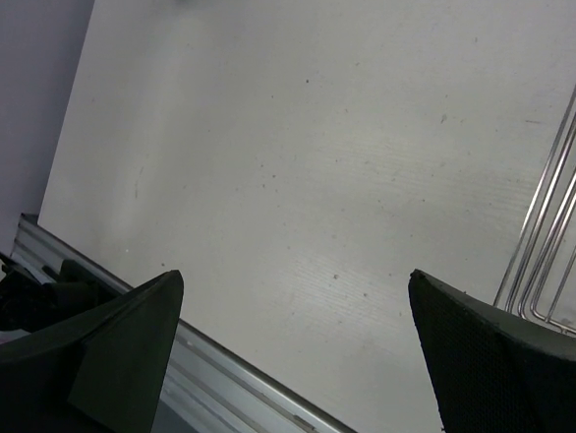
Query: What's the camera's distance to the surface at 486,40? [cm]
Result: 29.6 cm.
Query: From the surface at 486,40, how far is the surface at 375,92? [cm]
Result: Around 9.3 cm.
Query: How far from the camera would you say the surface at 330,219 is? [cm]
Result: About 35.4 cm from the camera.
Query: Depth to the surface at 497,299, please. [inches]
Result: The surface at 497,299 sits about 10.6 in away.
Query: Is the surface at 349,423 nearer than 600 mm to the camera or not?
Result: Yes
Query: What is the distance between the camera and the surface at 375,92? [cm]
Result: The surface at 375,92 sits about 34.4 cm away.
